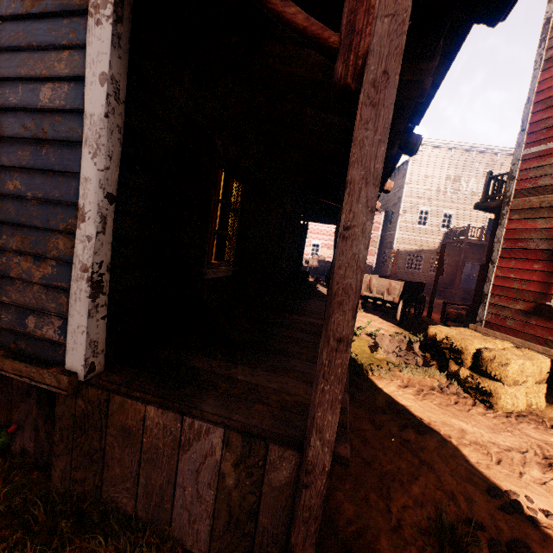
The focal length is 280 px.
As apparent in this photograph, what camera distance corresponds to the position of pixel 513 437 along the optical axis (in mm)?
3979

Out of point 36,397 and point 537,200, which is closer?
point 36,397

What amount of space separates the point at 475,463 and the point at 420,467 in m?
0.81

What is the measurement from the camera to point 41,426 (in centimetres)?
239

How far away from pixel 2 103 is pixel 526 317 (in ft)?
27.4

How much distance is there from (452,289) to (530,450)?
67.9 feet

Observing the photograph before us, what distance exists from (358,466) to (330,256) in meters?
25.4

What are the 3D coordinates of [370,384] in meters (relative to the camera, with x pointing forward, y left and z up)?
(5.04, -1.71, -1.96)

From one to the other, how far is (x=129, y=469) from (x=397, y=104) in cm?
343

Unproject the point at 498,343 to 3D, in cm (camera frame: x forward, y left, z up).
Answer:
(548, -441, -133)

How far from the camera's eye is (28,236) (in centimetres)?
214

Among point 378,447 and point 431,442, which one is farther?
point 431,442

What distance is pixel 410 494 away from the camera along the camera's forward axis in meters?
2.72

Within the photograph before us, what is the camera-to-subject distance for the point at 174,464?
6.33 feet

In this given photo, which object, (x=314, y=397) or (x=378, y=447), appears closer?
(x=314, y=397)

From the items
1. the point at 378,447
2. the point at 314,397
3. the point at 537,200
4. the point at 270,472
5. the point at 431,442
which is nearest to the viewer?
the point at 314,397

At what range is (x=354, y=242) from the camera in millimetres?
1393

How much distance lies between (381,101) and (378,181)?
370 mm

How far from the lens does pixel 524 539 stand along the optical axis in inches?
95.1

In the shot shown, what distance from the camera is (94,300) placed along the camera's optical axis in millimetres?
2049

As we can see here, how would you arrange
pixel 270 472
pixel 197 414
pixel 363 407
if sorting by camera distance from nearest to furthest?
pixel 270 472 < pixel 197 414 < pixel 363 407

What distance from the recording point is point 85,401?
6.85 ft

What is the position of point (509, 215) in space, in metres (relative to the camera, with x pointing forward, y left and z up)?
(6.22, -5.24, 1.37)
